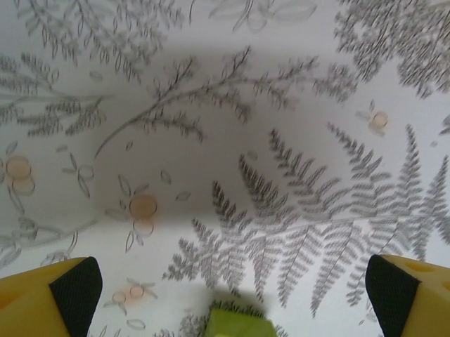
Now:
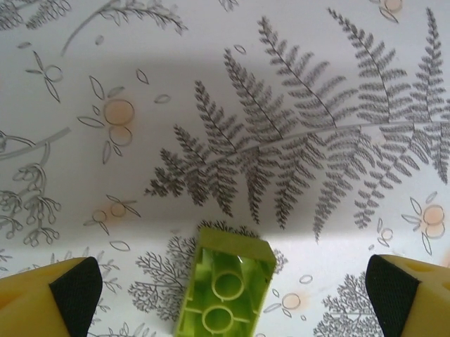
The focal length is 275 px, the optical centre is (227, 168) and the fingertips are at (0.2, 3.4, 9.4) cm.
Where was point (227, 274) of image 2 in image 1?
out of view
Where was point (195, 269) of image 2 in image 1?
out of view
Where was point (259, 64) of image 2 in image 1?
[268, 168]
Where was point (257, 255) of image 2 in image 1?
[261, 332]
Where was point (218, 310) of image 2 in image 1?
out of view
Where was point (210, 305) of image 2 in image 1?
out of view
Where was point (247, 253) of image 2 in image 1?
[253, 331]
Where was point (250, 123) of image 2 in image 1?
[259, 217]
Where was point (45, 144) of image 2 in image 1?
[73, 234]
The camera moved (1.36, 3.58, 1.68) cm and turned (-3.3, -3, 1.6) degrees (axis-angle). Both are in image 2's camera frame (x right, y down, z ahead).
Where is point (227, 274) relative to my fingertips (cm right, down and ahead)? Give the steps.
Same point in image 1: out of view, so can't triangulate
Depth by eye ≈ 11.5 cm
Right of the camera = (x − centre x) × depth / focal length = (227 − 227) × 11.5 / 275 = 0.0 cm
Down from the camera = (y − centre y) × depth / focal length = (274 − 168) × 11.5 / 275 = 4.4 cm
Offset = (right, down, depth) − fingertips = (0.0, 4.4, 11.5) − (0.2, 3.4, 9.4) = (-0.2, 1.0, 2.1) cm
Between the fingers? no
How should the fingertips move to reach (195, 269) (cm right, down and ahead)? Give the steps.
Same point in image 1: out of view, so can't triangulate
Depth by eye ≈ 11.0 cm
Right of the camera = (x − centre x) × depth / focal length = (195 − 227) × 11.0 / 275 = -1.3 cm
Down from the camera = (y − centre y) × depth / focal length = (269 − 168) × 11.0 / 275 = 4.0 cm
Offset = (right, down, depth) − fingertips = (-1.3, 4.0, 11.0) − (0.2, 3.4, 9.4) = (-1.5, 0.6, 1.6) cm
Between the fingers? maybe
